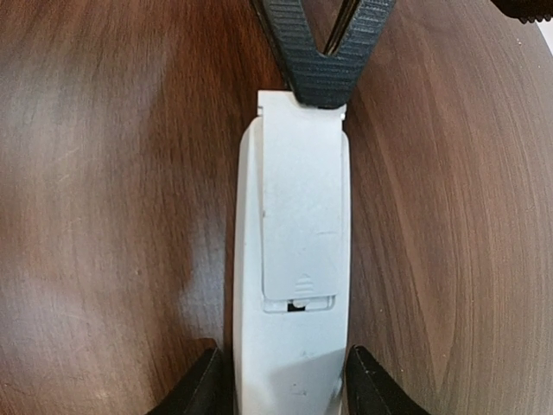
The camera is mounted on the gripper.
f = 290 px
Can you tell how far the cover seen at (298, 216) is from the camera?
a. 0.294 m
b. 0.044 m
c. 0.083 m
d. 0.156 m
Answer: c.
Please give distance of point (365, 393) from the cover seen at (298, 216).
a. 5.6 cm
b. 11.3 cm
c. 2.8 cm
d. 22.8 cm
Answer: a.
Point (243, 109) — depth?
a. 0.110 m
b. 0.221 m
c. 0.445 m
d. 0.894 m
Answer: a.
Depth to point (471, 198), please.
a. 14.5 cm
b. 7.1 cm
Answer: a.
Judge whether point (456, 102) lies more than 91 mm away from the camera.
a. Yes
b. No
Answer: a.
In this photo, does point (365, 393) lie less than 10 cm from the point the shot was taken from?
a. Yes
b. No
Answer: a.
